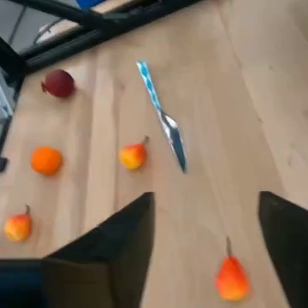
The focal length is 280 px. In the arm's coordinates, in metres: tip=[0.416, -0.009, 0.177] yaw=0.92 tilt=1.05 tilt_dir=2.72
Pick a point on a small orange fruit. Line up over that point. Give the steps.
Small orange fruit: pixel (231, 275)
Where the gripper would land: (263, 288)
Offset right in the image: about -0.022 m
Offset up in the image: about 0.007 m
Image right, in the arm's axes = (cos(yaw), sin(yaw)) = (cos(0.92), sin(0.92)) = (0.606, 0.796)
Image up, in the arm's axes = (-sin(yaw), cos(yaw)) = (-0.796, 0.606)
Move = offset right * image right + offset up * image up = -0.022 * (0.606, 0.796) + 0.007 * (-0.796, 0.606) = (-0.019, -0.013) m
Goal = tip + move = (0.416, -0.009) + (-0.019, -0.013) = (0.397, -0.022) m
Distance to move = sqrt((-0.019)^2 + (-0.013)^2) = 0.023 m
Lined up to begin with (within 0.02 m)? 0.023 >= 0.02, so no
